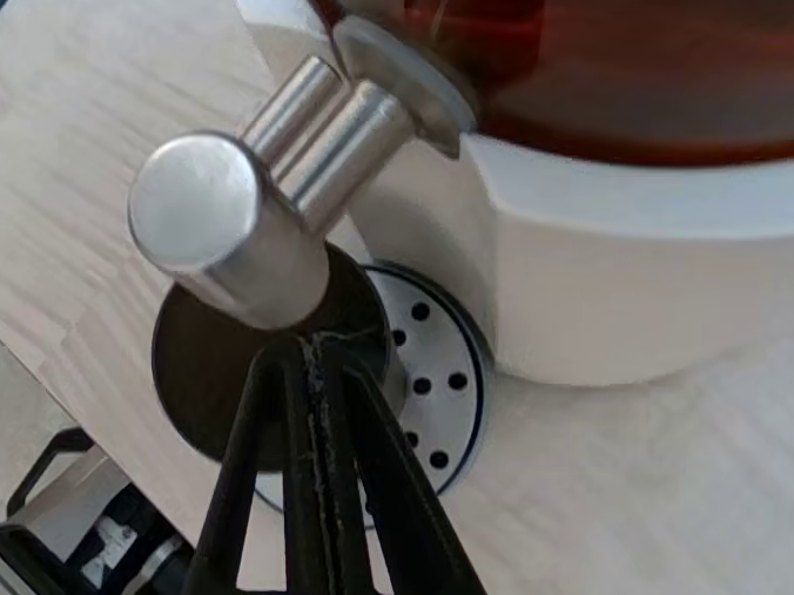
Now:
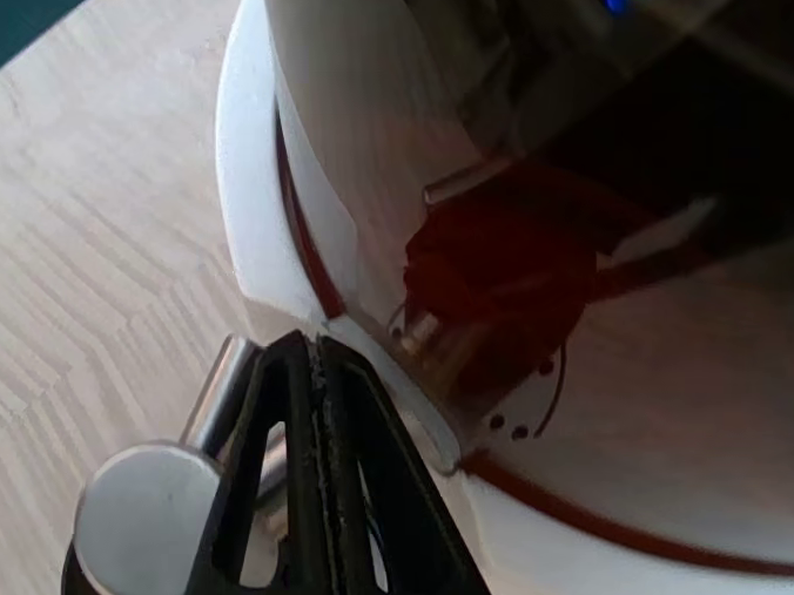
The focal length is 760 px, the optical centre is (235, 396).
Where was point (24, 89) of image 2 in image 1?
out of view
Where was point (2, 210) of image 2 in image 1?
[67, 92]
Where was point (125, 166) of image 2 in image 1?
[171, 23]
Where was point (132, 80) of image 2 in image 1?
out of view
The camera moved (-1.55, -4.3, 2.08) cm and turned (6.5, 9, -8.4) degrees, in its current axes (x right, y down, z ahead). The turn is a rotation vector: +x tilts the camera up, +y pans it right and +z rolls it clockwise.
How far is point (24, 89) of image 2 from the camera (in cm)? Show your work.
Match in image 1: out of view, so can't triangulate
Depth by eye ≈ 45.3 cm
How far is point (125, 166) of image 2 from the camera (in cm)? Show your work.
Match in image 1: (171, 23)
Lens distortion: small
Corrected for the turn = (171, 23) rotated by (-6.5, -9, 8.4) degrees = (103, 105)
Disparity in y = 105 - 166 = -61 px
Pixels from centre = 105 - 396 = -291 px
Depth = (focal length · move down - pixels from centre · move ahead) / disparity = (760 · (-4.3) - (-291) · 2.08) / (-61) = (-3268 - (-605.28)) / (-61) = -2662.72 / (-61) = 43.7 cm
